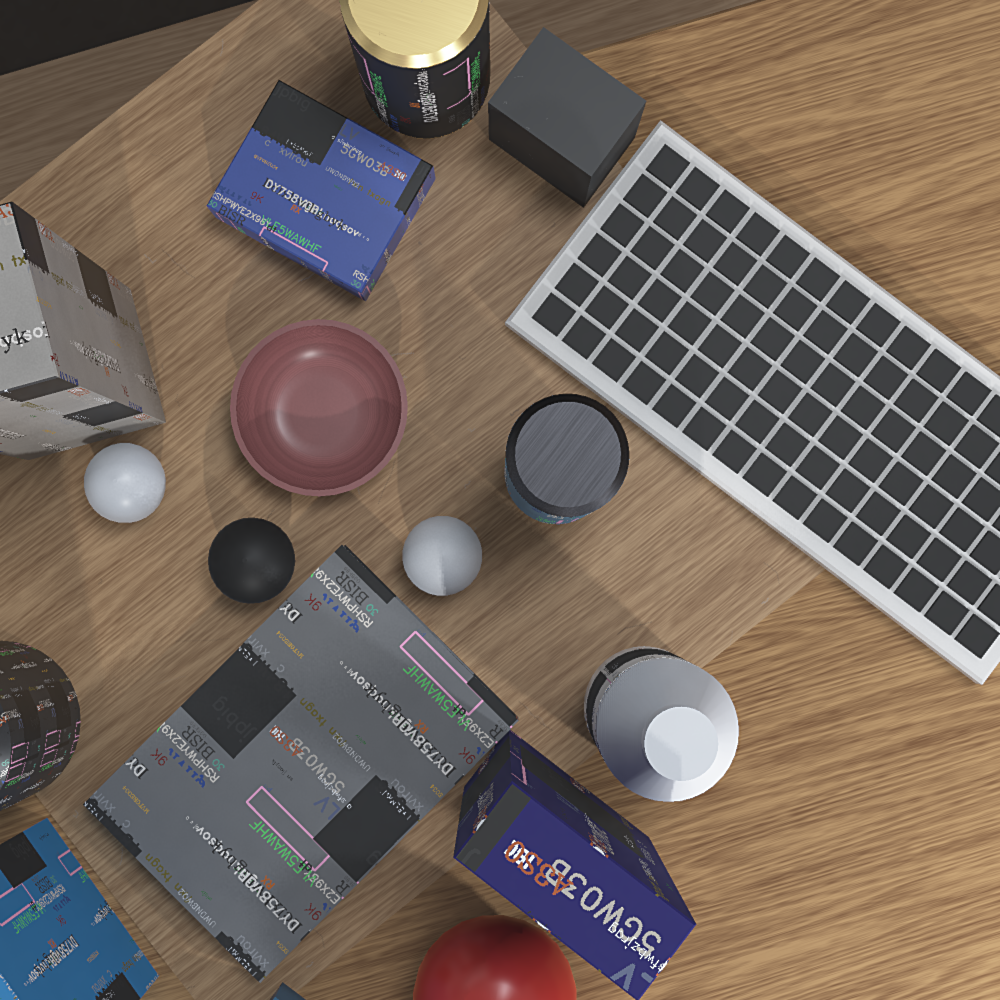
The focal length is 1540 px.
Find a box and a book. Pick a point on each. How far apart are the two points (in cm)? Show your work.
Box: pixel (322, 190), depth ~ 76.5 cm
Book: pixel (301, 762), depth ~ 76.4 cm
Difference across the image ~ 28.4 cm
Depth difference = 76.5 - 76.4 = 0.1 cm
Distance = sqrt(difference across the image**2 + depth difference**2) = sqrt(28.4**2 + 0.1**2) = 28.4 cm
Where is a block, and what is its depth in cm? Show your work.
Position in the image: (564, 117)
Edges: (507, 76), (619, 157)
Apparent size = sqrt((619 - 507)**2 + (157 - 76)**2) = 138 px
Physical size ~ 6.8 cm
Distance = focal length * physical size / apparent size = 1540 * 6.8 / 138 = 75.9 cm
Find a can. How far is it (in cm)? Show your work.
Position in the image: (565, 458)
Edges: (507, 485), (622, 428)
Apparent size = sqrt((622 - 507)**2 + (485 - 428)**2) = 128 px
Physical size ~ 5.4 cm
Distance = focal length * physical size / apparent size = 1540 * 5.4 / 128 = 65.0 cm
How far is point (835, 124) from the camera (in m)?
0.80
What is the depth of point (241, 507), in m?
0.79
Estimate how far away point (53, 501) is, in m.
0.79
